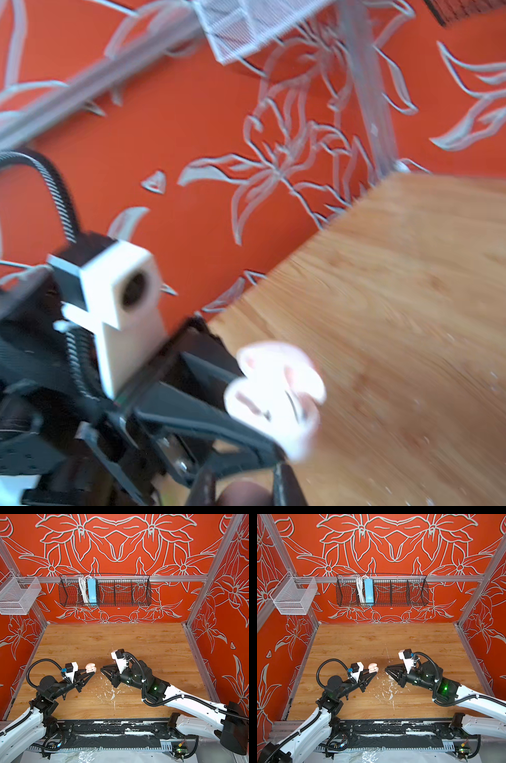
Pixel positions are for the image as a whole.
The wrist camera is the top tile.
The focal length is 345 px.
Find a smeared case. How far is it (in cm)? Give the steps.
Position in the image: (276, 399)
Edge pixels: (263, 434), (291, 344)
Apparent span = sqrt((291 - 263)**2 + (434 - 344)**2) = 94 px
Actual span ~ 4.7 cm
Depth = focal length * actual span / apparent span = 345 * 4.7 / 94 = 17.2 cm
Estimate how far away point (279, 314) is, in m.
0.613
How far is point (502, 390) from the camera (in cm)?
35.5
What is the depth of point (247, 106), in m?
0.650
